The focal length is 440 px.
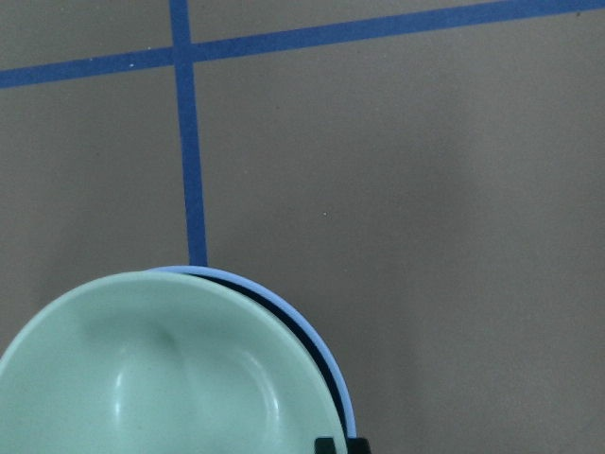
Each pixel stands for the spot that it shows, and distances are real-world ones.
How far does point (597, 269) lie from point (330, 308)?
0.427 ft

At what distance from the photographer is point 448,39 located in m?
0.216

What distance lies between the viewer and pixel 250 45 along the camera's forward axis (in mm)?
226

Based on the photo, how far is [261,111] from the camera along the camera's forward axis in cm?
22.6

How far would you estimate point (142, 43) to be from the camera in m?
0.232

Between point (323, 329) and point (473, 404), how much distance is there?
0.082 metres

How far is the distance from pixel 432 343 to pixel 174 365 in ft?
0.406

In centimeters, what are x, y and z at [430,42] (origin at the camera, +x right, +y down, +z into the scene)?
(6.4, -9.1, 21.7)

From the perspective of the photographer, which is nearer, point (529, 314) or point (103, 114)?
point (529, 314)

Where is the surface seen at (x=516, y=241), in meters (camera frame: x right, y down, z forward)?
(0.104, 0.008, 0.213)

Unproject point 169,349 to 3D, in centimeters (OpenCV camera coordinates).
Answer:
(-5.9, 5.5, 19.3)

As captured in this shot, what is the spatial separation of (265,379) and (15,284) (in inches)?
6.11

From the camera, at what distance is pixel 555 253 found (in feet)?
0.691

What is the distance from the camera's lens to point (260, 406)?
19.2 centimetres

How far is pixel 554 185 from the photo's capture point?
21.1cm

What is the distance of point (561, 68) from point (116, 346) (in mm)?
243

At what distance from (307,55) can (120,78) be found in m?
0.101

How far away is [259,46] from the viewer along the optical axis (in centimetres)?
22.6

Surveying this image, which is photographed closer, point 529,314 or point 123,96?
point 529,314

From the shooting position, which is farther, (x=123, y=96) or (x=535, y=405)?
(x=123, y=96)

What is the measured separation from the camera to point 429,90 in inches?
8.53
